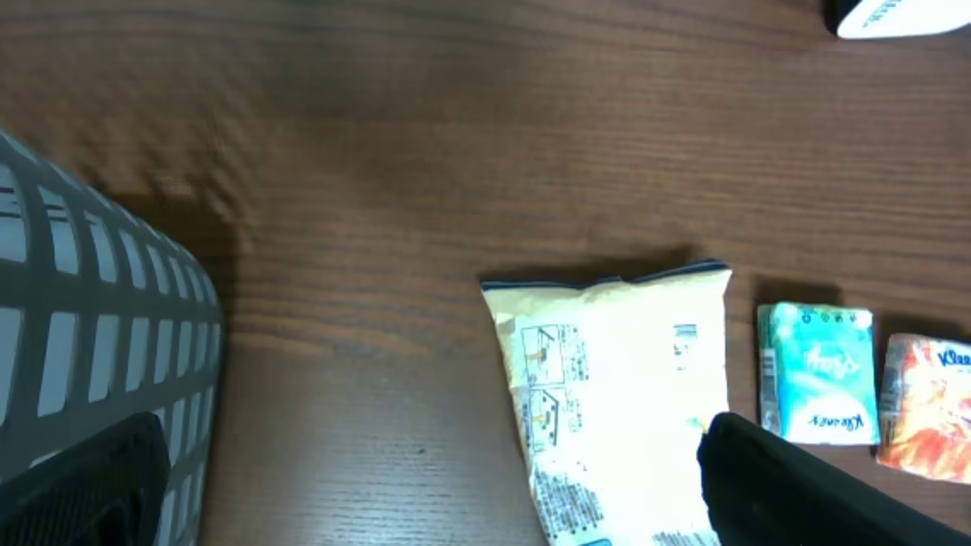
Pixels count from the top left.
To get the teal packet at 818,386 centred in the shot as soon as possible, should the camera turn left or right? right
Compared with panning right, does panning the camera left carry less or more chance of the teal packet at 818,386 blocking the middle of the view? less
